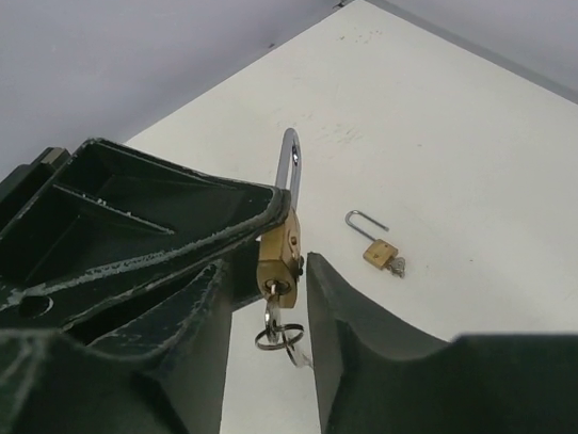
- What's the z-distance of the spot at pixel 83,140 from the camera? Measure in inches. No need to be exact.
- 29 inches
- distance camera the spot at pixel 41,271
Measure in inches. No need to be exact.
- 5 inches
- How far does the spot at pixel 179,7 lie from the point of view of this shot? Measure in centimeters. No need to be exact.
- 69 centimeters
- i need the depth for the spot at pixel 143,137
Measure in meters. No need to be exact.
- 0.69 meters
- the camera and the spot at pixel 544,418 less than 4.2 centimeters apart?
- yes
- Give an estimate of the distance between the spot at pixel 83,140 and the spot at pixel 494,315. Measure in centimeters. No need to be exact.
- 71 centimeters
